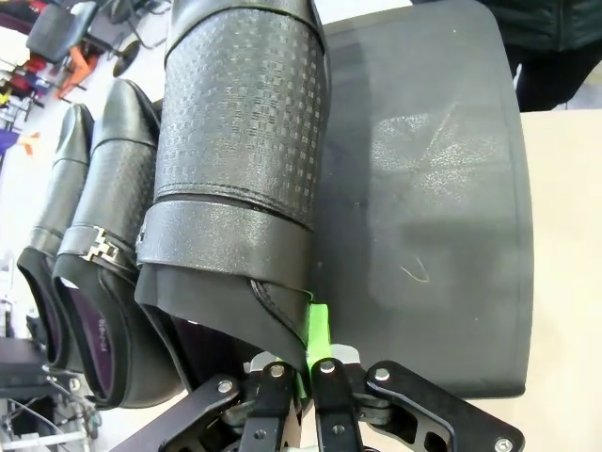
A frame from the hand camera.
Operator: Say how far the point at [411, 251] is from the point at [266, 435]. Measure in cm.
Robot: About 14.7 centimetres.
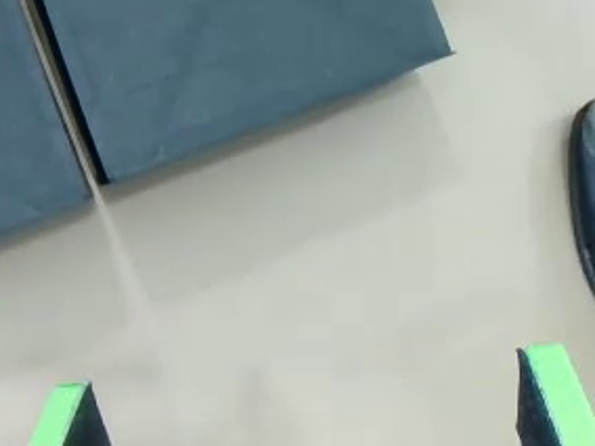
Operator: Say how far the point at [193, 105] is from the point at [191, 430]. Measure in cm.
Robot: About 18.3 centimetres.
